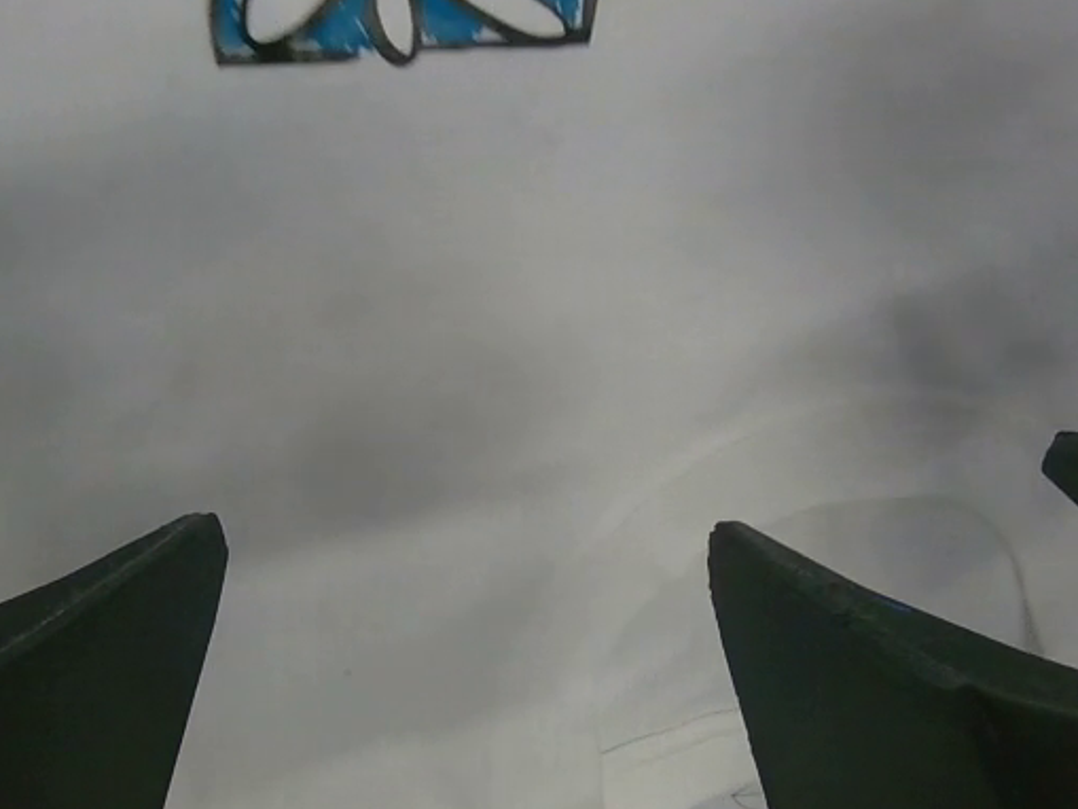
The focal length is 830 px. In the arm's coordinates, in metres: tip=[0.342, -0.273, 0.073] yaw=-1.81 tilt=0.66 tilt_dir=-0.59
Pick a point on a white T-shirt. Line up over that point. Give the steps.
White T-shirt: pixel (452, 312)
Spot straight below the gripper: (415, 467)
Gap right in the image ≈ 0.008 m
Gap up in the image ≈ 0.036 m
Image right, in the arm's axes = (cos(yaw), sin(yaw)) = (cos(-1.81), sin(-1.81)) = (-0.237, -0.972)
Image up, in the arm's axes = (-sin(yaw), cos(yaw)) = (0.972, -0.237)
Move = gap right × image right + gap up × image up = 0.008 × (-0.237, -0.972) + 0.036 × (0.972, -0.237) = (0.033, -0.016) m
Goal = tip + move = (0.342, -0.273) + (0.033, -0.016) = (0.375, -0.289) m
Distance to move = √(0.033² + (-0.016)²) = 0.037 m
Lined up to begin with (within 0.02 m)? 0.037 ≥ 0.02, so no
